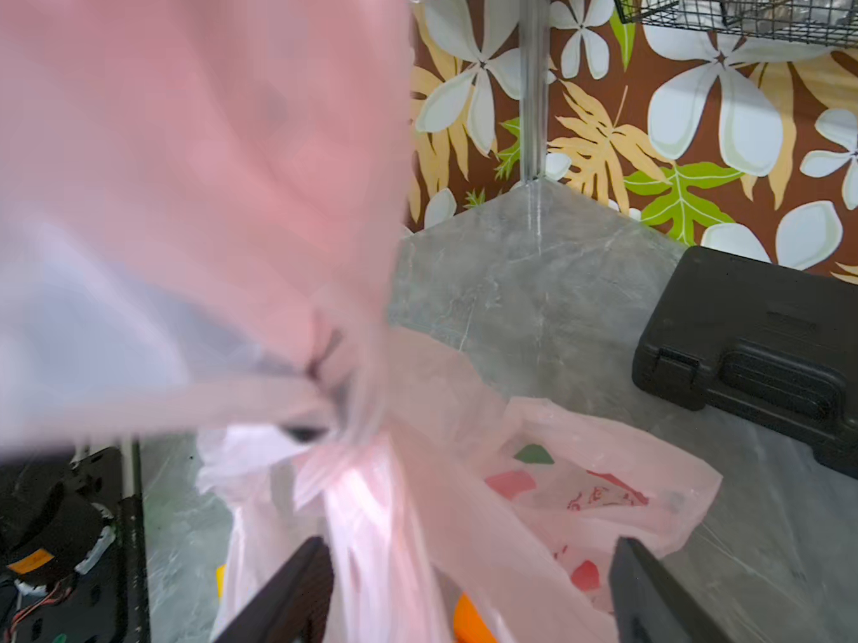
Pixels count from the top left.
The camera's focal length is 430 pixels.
left/right shift for the black case at (820, 356): right: 30.7 cm
TCP to the black case at (820, 356) along tool axis: 26.2 cm
